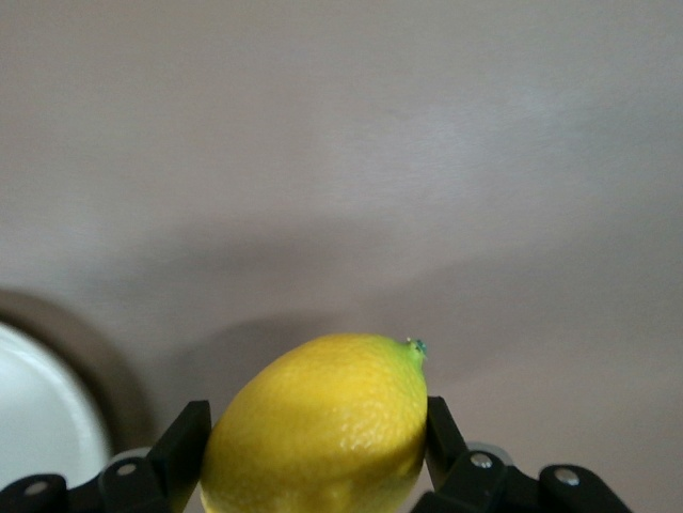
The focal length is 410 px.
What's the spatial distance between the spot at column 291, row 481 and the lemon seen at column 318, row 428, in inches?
roughly 0.6 in
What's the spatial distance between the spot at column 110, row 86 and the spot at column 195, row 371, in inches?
roughly 6.6 in
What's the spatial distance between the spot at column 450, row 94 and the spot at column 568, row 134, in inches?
roughly 2.8 in
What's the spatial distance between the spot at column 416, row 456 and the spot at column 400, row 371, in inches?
roughly 1.0 in
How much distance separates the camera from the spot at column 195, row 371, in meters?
roughly 0.249 m
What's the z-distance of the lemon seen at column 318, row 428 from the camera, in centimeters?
roughly 11.4 cm
